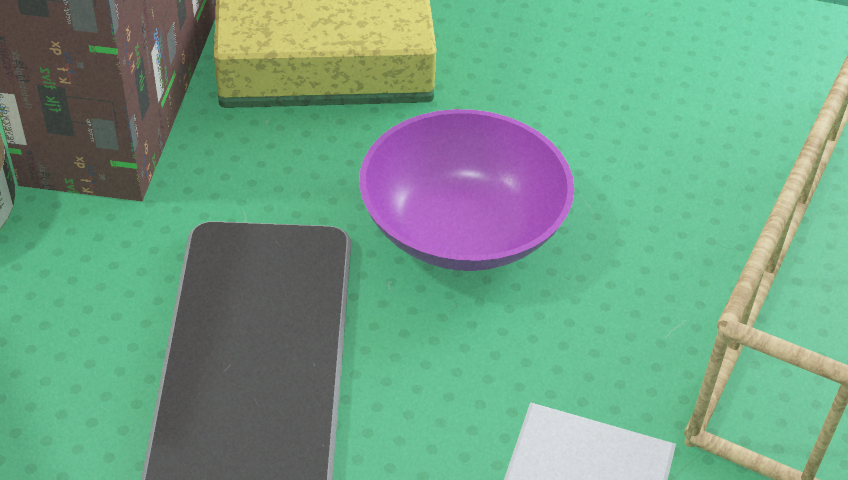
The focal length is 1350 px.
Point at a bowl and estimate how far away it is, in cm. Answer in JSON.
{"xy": [466, 188], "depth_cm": 64.5}
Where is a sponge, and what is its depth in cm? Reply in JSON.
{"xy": [323, 52], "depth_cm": 66.4}
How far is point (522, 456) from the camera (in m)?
0.492
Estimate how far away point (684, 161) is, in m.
0.669
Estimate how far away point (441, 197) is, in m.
0.641
